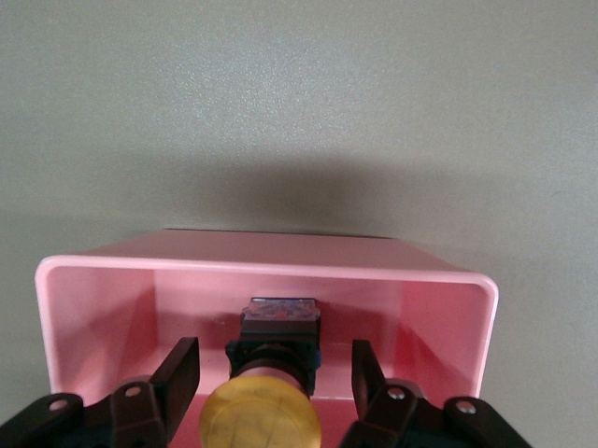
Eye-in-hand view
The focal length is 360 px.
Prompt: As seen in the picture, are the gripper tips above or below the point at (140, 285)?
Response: In the picture, the gripper tips are below the point at (140, 285).

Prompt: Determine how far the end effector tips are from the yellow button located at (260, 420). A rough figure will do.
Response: Estimated at 2 inches.

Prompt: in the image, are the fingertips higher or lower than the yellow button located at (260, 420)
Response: The fingertips are higher in the image.

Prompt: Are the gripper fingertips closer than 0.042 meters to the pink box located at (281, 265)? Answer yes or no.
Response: no

